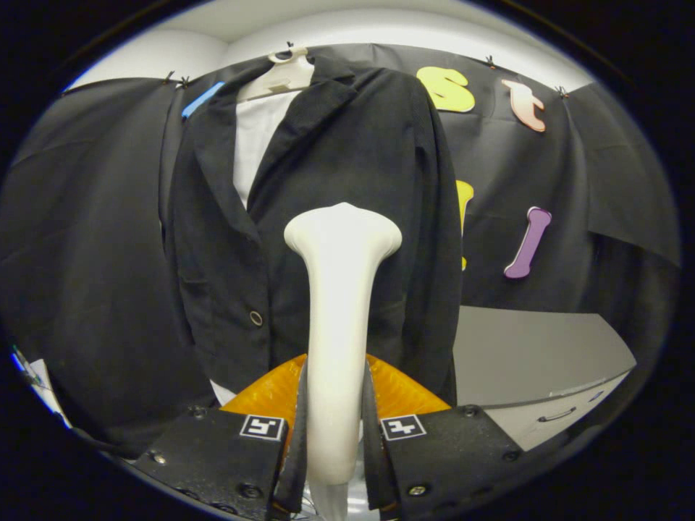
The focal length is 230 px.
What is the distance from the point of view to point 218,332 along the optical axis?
11.32 inches

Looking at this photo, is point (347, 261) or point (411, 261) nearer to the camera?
point (347, 261)

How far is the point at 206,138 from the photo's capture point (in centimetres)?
23.1

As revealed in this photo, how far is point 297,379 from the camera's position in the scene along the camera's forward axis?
0.101 m

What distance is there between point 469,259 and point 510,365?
497mm

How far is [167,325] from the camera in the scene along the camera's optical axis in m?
0.785

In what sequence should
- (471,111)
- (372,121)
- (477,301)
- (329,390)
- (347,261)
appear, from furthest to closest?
(477,301)
(471,111)
(372,121)
(347,261)
(329,390)

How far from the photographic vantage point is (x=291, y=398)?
3.23 inches

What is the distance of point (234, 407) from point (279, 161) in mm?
251

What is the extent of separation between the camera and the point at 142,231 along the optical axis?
642 mm

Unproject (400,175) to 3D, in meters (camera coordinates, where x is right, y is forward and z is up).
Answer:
(0.056, 0.226, 0.103)

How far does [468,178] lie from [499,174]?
122 millimetres

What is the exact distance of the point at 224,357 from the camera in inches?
11.45

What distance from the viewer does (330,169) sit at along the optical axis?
9.10 inches

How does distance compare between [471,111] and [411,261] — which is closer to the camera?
[411,261]

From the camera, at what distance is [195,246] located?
279 millimetres

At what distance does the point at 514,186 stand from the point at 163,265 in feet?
4.492

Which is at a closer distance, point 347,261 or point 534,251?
point 347,261

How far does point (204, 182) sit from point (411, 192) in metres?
0.260

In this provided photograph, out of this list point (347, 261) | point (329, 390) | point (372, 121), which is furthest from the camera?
point (372, 121)

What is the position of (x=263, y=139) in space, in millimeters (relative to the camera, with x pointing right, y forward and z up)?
(-103, 239, 174)

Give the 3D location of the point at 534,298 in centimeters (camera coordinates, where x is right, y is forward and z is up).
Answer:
(73.6, 67.7, -16.6)

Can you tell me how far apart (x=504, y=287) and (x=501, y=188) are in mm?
390
